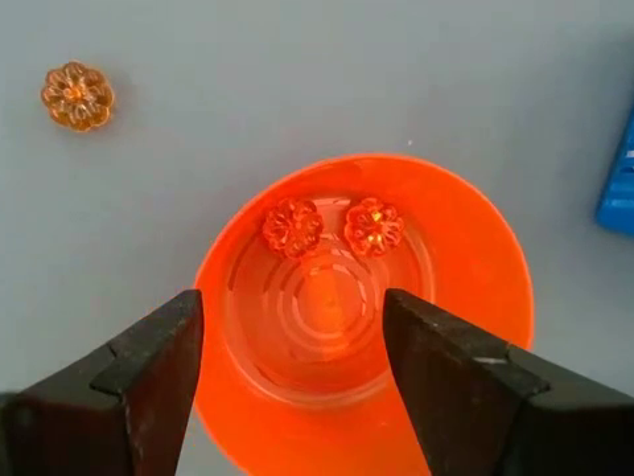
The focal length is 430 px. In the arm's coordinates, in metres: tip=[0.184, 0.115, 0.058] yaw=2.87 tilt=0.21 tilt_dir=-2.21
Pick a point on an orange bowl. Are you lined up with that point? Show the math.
Orange bowl: pixel (299, 401)
Going straight down, the gripper lands at: (268, 258)
Gap right in the image ≈ 0.014 m
Gap up in the image ≈ -0.061 m
Image right, in the arm's axes = (cos(yaw), sin(yaw)) = (cos(2.87), sin(2.87)) = (-0.963, 0.268)
Image up, in the arm's axes = (-sin(yaw), cos(yaw)) = (-0.268, -0.963)
Move = gap right × image right + gap up × image up = 0.014 × (-0.963, 0.268) + (-0.061) × (-0.268, -0.963) = (0.003, 0.062) m
New position = tip + move = (0.184, 0.115) + (0.003, 0.062) = (0.187, 0.177) m
Distance to move = √(0.003² + 0.062²) = 0.062 m
Lined up (within 0.02 m)? 0.062 ≥ 0.02, so no
